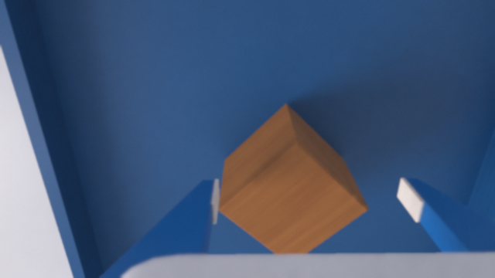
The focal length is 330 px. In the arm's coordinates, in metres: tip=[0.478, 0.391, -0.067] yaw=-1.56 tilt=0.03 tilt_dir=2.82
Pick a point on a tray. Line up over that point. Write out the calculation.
Tray: pixel (223, 76)
Going straight down, the gripper lands at: (308, 184)
Offset right in the image ~ -0.037 m
Offset up in the image ~ 0.033 m
Image right, in the arm's axes = (cos(yaw), sin(yaw)) = (cos(-1.56), sin(-1.56)) = (0.011, -1.000)
Image up, in the arm's axes = (-sin(yaw), cos(yaw)) = (1.000, 0.011)
Move = offset right * image right + offset up * image up = -0.037 * (0.011, -1.000) + 0.033 * (1.000, 0.011) = (0.033, 0.037) m
Target = tip + move = (0.478, 0.391) + (0.033, 0.037) = (0.511, 0.428) m
Distance to move = sqrt(0.033**2 + 0.037**2) = 0.050 m
Lined up before the move (within 0.02 m)? 0.050 >= 0.02, so no
